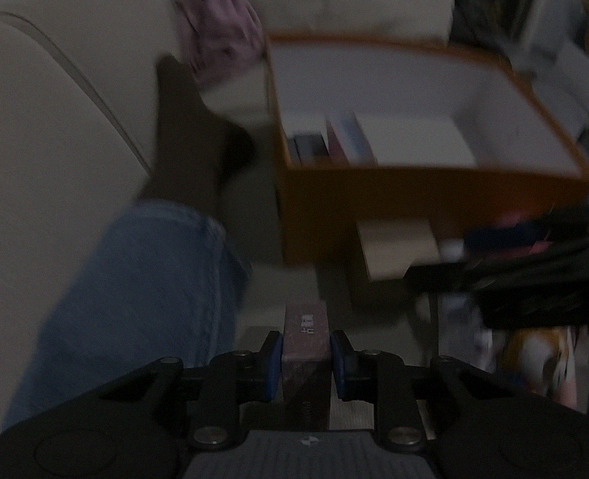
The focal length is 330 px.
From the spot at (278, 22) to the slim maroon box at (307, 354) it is 51.6 cm.
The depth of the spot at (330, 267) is 27.9 cm.
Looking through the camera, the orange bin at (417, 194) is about 20.6 cm away.
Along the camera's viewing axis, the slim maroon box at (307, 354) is 12.3 cm out.
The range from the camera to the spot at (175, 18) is 42.4 cm.
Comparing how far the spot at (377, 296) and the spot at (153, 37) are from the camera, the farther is the spot at (153, 37).
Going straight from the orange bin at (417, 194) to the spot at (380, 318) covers 10.7 cm.
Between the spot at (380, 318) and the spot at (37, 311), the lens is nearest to the spot at (37, 311).
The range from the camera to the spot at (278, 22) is 45.2 cm.
